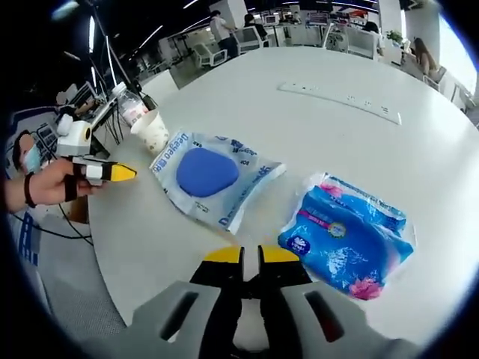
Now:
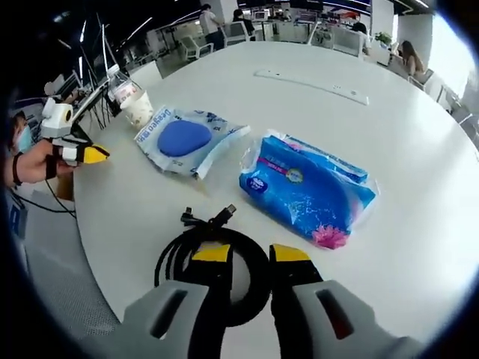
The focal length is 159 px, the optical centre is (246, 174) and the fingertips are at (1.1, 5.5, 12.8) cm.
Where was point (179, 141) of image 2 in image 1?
[201, 177]
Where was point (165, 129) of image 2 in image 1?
[183, 158]
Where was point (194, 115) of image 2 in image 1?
[216, 142]
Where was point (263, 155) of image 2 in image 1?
[304, 207]
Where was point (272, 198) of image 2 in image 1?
[313, 259]
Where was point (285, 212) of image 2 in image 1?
[326, 271]
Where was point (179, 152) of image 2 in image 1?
[202, 193]
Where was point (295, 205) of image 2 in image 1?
[335, 262]
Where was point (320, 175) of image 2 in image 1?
[364, 229]
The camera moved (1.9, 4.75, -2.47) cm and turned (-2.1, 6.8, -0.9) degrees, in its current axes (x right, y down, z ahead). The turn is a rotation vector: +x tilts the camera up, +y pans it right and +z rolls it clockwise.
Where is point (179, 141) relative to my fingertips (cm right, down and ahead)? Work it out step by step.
Match in image 1: (201, 177)
Lens distortion: too large to triangulate
Estimated depth ≈ 23.1 cm
Right of the camera ≈ -10.7 cm
Down from the camera ≈ -5.3 cm
Offset = (right, down, depth) − fingertips = (-10.7, -5.3, 23.1) − (1.1, 5.5, 12.8) = (-11.8, -10.8, 10.3) cm
If I closed now, would that point be between the fingertips? no
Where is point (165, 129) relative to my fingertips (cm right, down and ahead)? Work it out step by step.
Match in image 1: (183, 158)
Lens distortion: too large to triangulate
Estimated depth ≈ 25.8 cm
Right of the camera ≈ -15.2 cm
Down from the camera ≈ -8.6 cm
Offset = (right, down, depth) − fingertips = (-15.2, -8.6, 25.8) − (1.1, 5.5, 12.8) = (-16.3, -14.1, 13.0) cm
If I closed now, would that point be between the fingertips? no
